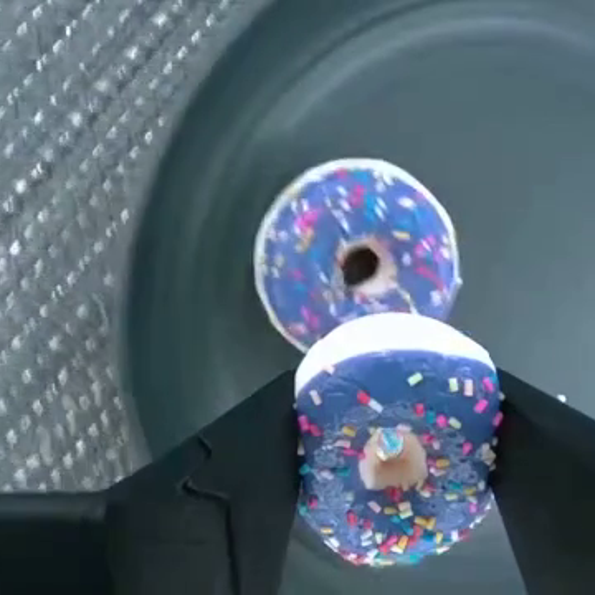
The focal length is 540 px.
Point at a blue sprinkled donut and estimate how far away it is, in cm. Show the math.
Position in the image: (356, 242)
Opposite edges: (255, 270), (452, 225)
Span in the image = sqrt((452 - 255)^2 + (270 - 225)^2) = 202 px
True span ≈ 4.7 cm
Distance = focal length * true span / span in the image = 540 * 4.7 / 202 = 12.6 cm
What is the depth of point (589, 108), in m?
0.14
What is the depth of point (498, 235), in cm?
14.5
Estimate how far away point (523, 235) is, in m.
0.15
